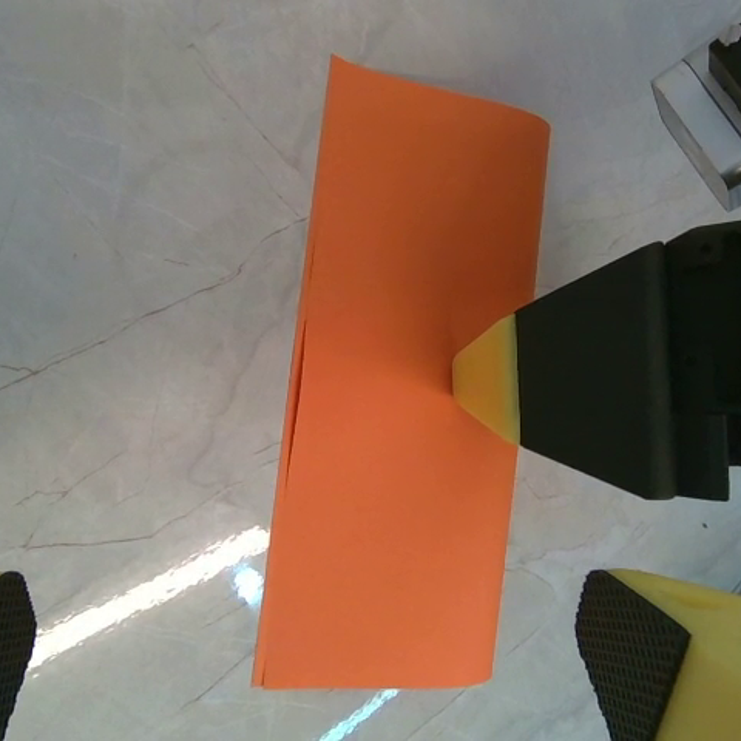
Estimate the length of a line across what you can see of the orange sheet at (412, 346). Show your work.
True size ≈ 20.2 cm
Edges: (371, 686), (444, 91)
Size in the image = √((444 - 371)² + (686 - 91)²) = 599 px
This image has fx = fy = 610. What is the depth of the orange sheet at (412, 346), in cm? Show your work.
Depth = focal length · true size / size in the image = 610 · 20.2 / 599 = 20.6 cm
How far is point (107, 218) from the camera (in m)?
0.145
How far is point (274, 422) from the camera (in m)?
0.176
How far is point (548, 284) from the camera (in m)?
0.256
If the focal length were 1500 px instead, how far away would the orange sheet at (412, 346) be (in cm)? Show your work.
Depth = focal length · true size / size in the image = 1500 · 20.2 / 599 = 50.6 cm
